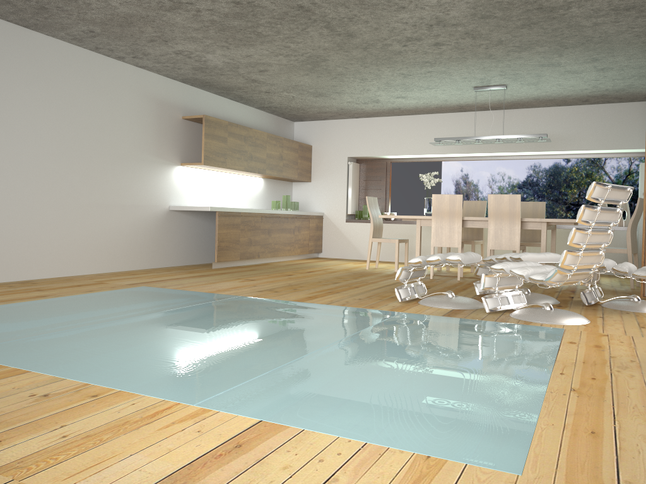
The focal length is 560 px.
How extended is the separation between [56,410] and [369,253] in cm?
604

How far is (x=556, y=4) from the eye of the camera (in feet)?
14.7

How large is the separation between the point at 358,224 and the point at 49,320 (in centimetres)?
665

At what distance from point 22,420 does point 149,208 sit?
17.6 ft

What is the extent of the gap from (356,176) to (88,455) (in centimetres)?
860

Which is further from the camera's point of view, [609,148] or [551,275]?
[609,148]

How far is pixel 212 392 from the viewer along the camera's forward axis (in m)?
2.14

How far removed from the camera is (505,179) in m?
9.03

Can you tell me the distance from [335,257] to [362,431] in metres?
8.08

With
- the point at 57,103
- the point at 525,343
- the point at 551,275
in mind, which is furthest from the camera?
the point at 57,103

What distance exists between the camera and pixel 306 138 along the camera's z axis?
33.2ft

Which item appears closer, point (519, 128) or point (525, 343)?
point (525, 343)

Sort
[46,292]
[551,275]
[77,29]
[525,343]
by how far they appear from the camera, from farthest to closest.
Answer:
[77,29]
[46,292]
[551,275]
[525,343]

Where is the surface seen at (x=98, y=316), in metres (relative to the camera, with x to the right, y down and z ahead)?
(-1.47, 0.60, 3.65)

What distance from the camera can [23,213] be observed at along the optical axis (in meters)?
5.43

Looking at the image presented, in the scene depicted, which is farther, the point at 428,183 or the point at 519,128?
the point at 519,128

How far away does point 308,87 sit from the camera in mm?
7506

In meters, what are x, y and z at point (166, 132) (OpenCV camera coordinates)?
(-2.01, -1.20, 7.21)

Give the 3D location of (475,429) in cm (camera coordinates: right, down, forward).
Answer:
(50, 67, 183)

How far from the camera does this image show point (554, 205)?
8.70m

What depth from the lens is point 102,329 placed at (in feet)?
10.7

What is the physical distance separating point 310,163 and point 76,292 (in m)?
5.85

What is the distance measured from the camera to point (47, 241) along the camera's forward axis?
5686 millimetres
